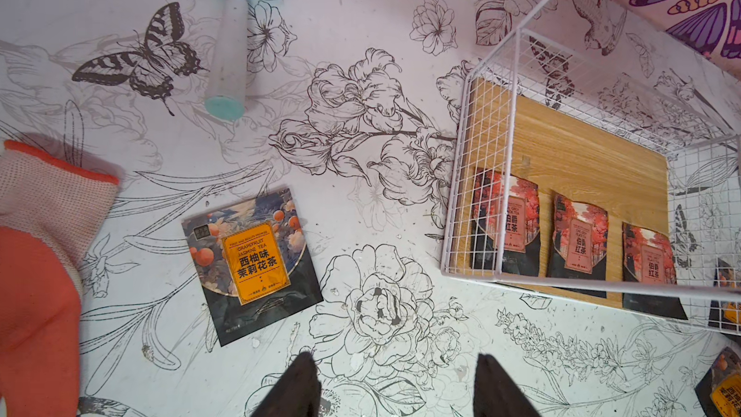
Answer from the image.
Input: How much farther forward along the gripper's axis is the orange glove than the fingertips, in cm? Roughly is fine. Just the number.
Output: 11
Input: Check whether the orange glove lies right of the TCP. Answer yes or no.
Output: no
